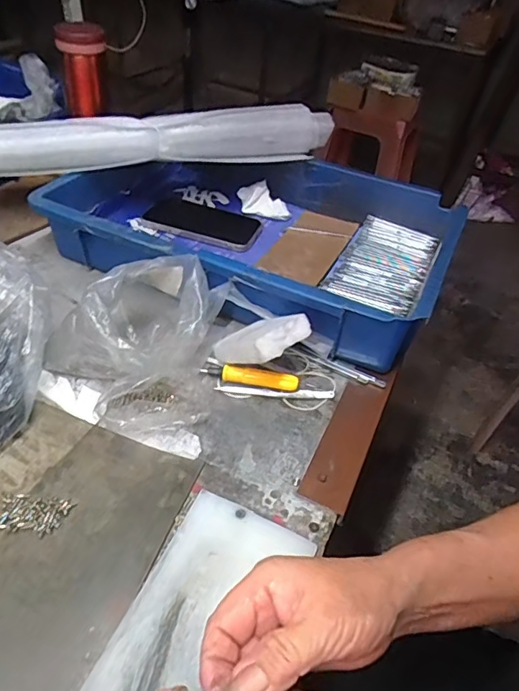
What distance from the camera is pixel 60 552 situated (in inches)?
13.42

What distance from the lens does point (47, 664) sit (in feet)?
0.962

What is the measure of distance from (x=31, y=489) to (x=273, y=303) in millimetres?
254

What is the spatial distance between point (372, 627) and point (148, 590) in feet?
0.487

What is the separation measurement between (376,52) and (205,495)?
1.514m

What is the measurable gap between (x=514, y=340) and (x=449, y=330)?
19.2 centimetres

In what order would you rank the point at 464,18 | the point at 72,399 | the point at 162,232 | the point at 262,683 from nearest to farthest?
the point at 262,683 < the point at 72,399 < the point at 162,232 < the point at 464,18

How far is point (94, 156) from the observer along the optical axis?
0.560 meters

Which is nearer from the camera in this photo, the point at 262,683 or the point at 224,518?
the point at 262,683

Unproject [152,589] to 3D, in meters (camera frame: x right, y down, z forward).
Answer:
(-0.068, 0.155, 0.321)

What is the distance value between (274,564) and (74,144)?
0.484 m

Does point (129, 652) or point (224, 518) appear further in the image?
point (224, 518)

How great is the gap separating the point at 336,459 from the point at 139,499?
157mm

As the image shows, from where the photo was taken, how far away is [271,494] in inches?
15.18

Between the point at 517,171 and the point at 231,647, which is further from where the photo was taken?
the point at 517,171

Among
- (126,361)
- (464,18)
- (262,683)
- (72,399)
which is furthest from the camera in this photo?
(464,18)

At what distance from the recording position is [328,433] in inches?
16.84

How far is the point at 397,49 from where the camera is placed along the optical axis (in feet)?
4.802

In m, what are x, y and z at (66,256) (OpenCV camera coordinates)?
(-0.219, -0.102, 0.574)

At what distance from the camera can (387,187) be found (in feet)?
2.038

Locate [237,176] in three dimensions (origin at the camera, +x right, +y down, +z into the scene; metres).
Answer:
(-0.030, -0.233, 0.695)

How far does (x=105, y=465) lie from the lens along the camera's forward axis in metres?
0.390

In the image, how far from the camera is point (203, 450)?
0.411 m
